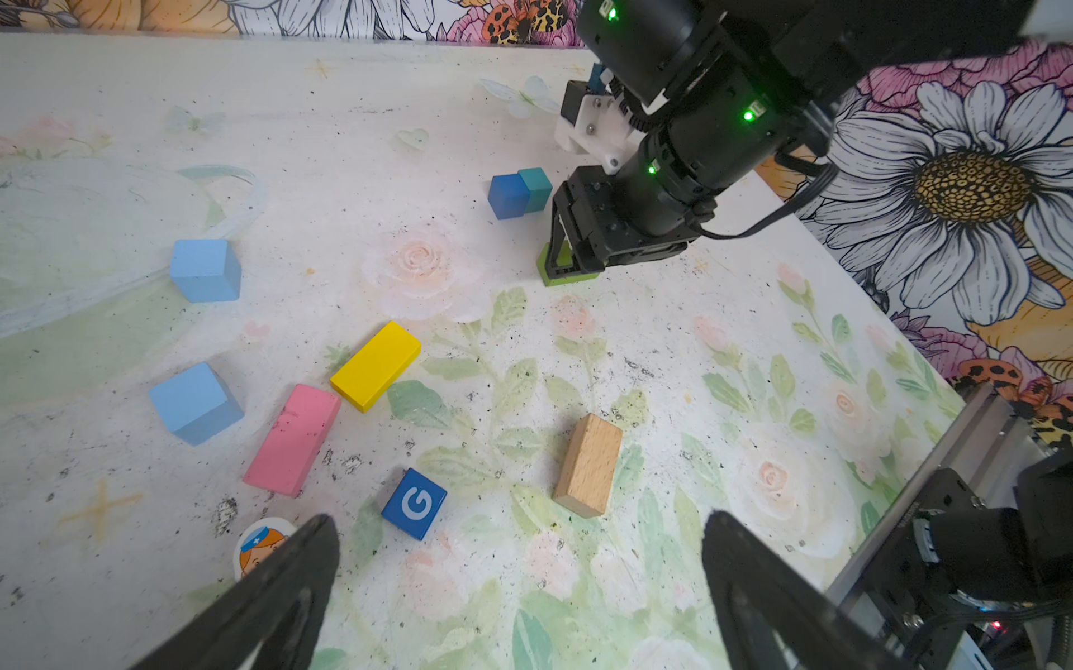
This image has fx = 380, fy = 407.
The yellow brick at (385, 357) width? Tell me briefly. Probably around 1.3 inches.
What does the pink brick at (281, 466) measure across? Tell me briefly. 1.2 inches or so.
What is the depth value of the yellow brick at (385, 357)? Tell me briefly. About 10.9 inches.
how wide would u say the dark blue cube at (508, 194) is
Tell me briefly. About 1.7 inches, judging by the image.
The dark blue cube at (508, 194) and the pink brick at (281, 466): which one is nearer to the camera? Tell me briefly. I'd say the pink brick.
